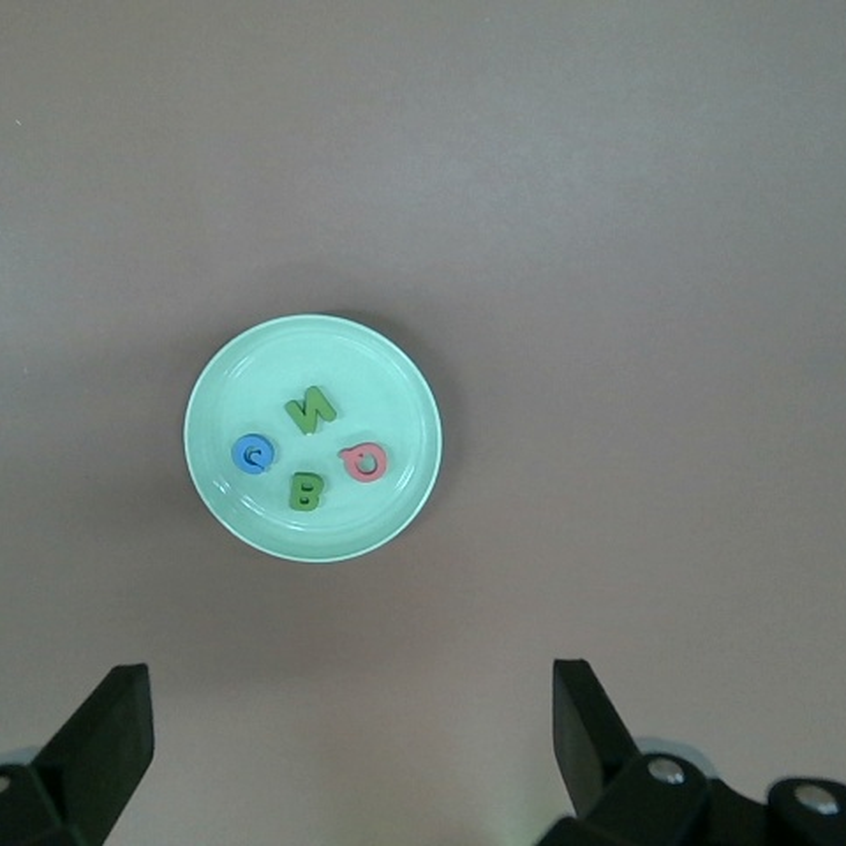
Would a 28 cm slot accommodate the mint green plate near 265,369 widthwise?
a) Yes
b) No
a)
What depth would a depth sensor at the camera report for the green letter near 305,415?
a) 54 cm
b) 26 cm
a)
